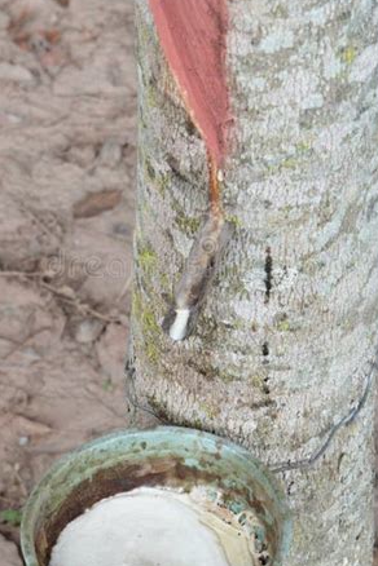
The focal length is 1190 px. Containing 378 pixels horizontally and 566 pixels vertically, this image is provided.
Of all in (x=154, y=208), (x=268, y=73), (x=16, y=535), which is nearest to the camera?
(x=268, y=73)

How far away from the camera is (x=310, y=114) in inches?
51.1

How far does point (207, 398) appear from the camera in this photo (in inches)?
61.4

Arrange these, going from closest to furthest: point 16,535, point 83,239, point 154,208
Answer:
point 154,208, point 16,535, point 83,239

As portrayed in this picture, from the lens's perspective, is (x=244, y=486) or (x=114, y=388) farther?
(x=114, y=388)

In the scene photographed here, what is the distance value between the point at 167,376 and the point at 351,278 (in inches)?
11.4

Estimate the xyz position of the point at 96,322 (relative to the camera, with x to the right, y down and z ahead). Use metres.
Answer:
(-0.21, 0.09, 2.72)

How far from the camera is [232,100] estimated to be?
1.30m

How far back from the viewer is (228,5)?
123cm

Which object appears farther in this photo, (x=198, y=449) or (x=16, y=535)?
(x=16, y=535)

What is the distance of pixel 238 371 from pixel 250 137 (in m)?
0.34

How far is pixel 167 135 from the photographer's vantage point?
1.41 m

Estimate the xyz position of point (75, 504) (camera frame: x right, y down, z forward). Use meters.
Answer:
(-0.15, 0.28, 1.53)

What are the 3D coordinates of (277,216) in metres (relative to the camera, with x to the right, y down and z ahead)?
(0.10, -0.08, 1.37)

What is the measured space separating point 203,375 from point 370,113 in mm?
413

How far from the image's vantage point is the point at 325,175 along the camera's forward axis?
1353 mm

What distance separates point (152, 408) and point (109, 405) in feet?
3.02

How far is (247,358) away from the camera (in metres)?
1.50

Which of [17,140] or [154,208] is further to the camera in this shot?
[17,140]

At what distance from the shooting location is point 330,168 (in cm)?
135

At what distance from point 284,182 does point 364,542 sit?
68cm

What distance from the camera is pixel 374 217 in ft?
4.79

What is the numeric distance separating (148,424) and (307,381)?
0.26m
